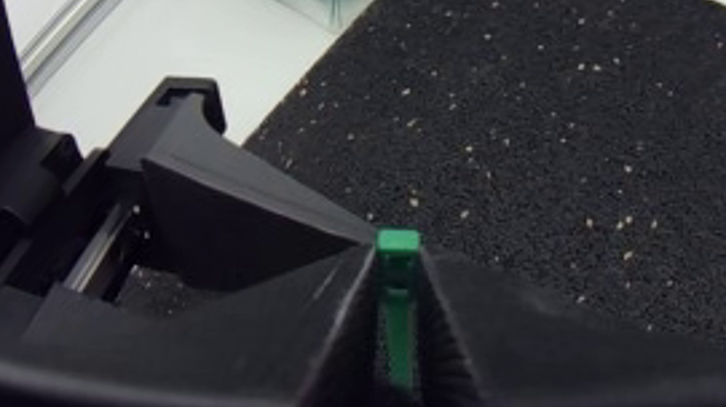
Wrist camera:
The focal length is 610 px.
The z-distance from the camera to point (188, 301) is 43.7 centimetres.
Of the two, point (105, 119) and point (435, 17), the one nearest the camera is point (435, 17).
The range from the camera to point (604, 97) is 38.4 centimetres.
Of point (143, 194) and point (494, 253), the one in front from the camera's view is point (143, 194).
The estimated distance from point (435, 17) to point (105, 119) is 35.6 centimetres.
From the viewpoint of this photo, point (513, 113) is 40.7 centimetres away.
